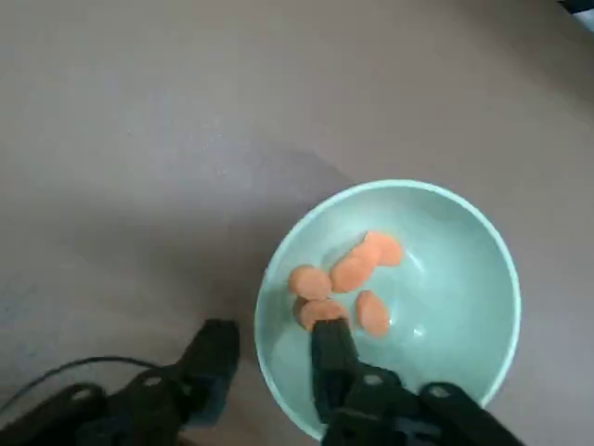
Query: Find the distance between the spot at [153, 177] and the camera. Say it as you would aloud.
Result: Seven inches
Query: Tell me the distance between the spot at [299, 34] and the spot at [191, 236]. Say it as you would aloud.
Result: Five inches
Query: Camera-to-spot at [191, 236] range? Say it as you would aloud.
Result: Eight inches
